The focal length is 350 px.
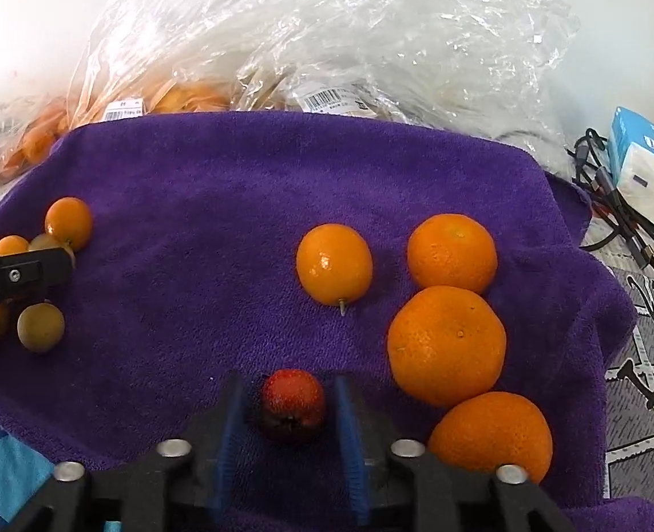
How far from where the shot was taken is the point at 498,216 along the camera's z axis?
0.177 meters

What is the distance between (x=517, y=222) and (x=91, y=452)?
223 millimetres

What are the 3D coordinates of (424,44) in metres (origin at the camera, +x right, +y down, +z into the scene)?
(0.079, -0.171, 0.227)

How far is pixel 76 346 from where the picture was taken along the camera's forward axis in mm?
131

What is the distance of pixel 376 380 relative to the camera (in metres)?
0.125

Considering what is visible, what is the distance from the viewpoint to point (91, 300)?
148mm

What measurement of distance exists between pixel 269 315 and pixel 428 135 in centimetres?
13.3

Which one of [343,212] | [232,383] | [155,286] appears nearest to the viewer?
[232,383]

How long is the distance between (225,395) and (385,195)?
14.0 centimetres

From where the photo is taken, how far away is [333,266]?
5.25 inches

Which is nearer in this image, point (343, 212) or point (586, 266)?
point (586, 266)

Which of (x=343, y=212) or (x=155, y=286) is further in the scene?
(x=343, y=212)

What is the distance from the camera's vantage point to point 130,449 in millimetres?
104

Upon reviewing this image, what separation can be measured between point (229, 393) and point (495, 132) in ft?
0.859

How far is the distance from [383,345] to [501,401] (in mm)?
56

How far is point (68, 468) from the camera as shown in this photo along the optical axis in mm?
53

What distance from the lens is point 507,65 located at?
0.222m

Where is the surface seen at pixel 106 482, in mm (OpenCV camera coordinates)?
(-49, 49, 58)

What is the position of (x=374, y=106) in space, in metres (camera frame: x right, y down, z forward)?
(0.033, -0.106, 0.217)

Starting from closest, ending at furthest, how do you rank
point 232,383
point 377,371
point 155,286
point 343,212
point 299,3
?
point 232,383 → point 377,371 → point 155,286 → point 343,212 → point 299,3

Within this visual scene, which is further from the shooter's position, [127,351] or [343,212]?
[343,212]

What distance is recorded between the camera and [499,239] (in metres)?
0.170

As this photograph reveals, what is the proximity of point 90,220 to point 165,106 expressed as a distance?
11.7cm
